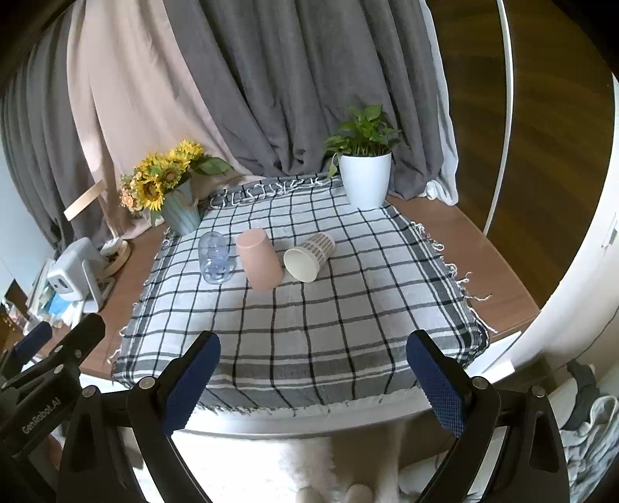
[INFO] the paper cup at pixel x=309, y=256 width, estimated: 6.1 centimetres
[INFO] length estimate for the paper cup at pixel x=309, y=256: 10.1 centimetres
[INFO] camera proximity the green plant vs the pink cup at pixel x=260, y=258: the pink cup
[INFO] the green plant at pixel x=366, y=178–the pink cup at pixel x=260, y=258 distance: 33.3 centimetres
